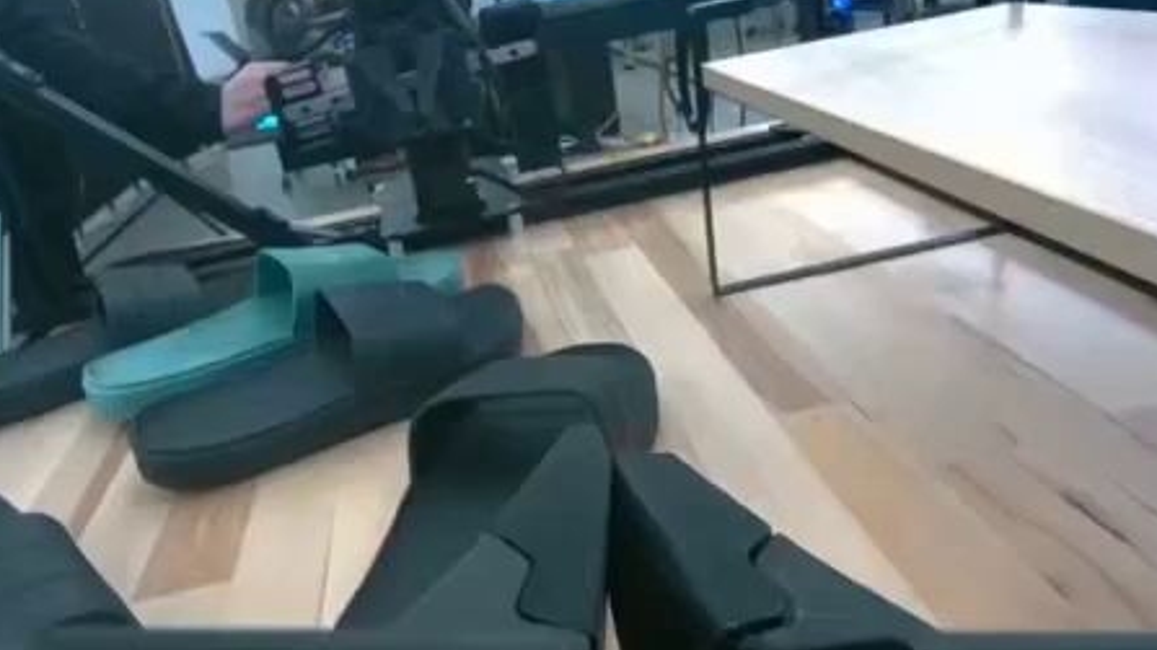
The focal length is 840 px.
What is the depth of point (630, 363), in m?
0.42
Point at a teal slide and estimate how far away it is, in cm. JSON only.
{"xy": [172, 363], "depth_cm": 53.2}
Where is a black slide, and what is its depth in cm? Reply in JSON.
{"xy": [402, 335], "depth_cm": 46.8}
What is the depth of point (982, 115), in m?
0.31
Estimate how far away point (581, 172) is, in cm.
81.3
